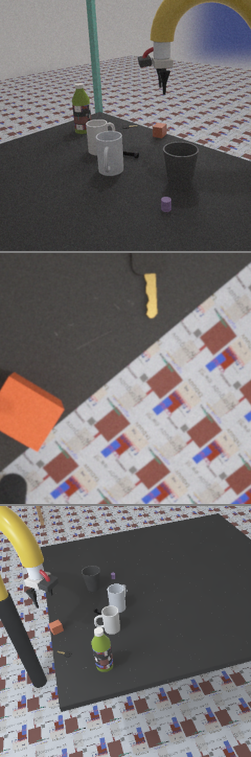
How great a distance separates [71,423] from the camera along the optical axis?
0.917 meters

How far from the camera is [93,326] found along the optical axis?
244 mm

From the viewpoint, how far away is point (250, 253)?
272 mm

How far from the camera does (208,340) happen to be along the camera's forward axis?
3.297 ft

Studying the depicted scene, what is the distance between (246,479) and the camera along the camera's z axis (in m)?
1.085

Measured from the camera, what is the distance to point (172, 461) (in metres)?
1.014

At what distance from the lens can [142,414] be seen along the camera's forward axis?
0.974 meters
